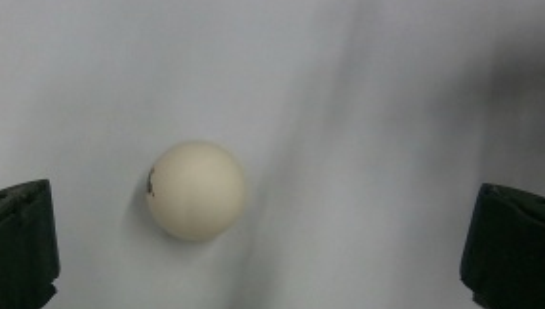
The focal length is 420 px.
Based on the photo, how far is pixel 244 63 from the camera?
216mm

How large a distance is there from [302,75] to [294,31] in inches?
1.07

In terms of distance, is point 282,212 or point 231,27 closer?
point 282,212

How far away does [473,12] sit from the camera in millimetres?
251

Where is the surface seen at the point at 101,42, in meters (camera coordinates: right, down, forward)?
(-0.088, -0.058, 0.208)

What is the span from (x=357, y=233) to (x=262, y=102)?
7.8cm

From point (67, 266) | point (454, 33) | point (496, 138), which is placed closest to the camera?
point (67, 266)

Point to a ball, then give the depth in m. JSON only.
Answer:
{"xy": [197, 189], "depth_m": 0.148}

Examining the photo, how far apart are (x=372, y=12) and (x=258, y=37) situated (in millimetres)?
67

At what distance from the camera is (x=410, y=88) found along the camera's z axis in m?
0.23

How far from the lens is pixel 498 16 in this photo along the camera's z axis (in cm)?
25.3

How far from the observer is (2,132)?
18.0cm

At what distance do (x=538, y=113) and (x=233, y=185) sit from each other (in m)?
0.17

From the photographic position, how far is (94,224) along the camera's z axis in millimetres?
172

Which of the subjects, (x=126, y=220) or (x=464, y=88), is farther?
(x=464, y=88)

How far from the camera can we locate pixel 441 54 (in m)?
0.24

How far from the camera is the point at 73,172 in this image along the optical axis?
179 millimetres

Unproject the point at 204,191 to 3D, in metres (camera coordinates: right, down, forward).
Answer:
(-0.025, 0.014, 0.148)
